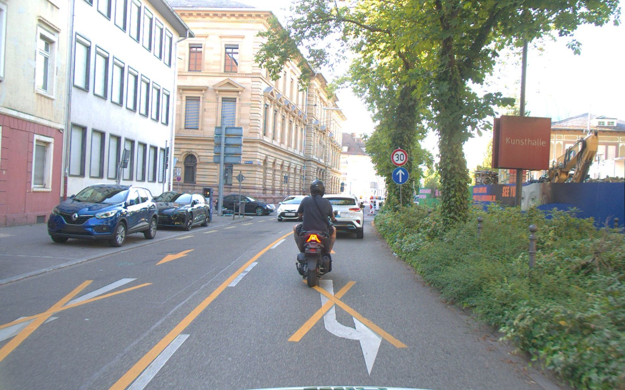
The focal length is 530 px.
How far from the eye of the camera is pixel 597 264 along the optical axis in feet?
22.9

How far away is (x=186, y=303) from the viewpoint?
23.5ft

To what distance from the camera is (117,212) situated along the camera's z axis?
46.0ft

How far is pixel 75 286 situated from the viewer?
8622 mm

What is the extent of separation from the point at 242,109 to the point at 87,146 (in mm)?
24582

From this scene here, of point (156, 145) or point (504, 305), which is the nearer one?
point (504, 305)

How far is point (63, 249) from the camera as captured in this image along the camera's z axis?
13.2m

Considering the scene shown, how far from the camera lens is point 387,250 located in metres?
14.5

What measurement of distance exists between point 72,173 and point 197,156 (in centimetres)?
2504

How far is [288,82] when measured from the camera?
5688 centimetres

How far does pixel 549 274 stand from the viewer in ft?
21.2

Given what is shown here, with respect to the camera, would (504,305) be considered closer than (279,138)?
Yes

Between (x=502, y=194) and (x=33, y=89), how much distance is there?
17127 millimetres

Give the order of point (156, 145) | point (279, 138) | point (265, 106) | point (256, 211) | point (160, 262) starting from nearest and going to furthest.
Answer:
1. point (160, 262)
2. point (156, 145)
3. point (256, 211)
4. point (265, 106)
5. point (279, 138)

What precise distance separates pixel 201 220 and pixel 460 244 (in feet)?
53.2

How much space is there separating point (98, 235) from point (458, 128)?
9.30 metres

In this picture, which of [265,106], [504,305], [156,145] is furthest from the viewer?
[265,106]

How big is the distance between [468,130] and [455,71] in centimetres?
122

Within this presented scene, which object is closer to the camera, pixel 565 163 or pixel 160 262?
pixel 160 262

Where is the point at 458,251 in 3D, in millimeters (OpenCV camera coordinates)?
(2309, 923, 8603)

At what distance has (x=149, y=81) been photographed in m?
29.3

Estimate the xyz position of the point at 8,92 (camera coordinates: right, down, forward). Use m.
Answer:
(-9.73, -2.99, 16.55)

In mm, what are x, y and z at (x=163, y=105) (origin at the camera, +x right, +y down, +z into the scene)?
(-9417, -5067, 32125)
